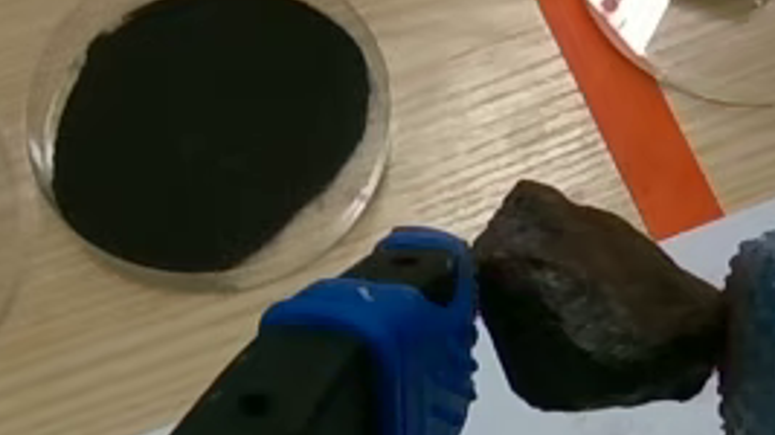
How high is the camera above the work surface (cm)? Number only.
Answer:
25.9
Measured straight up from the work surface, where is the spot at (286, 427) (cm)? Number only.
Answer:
16.0
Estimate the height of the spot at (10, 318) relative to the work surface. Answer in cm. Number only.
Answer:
0.0
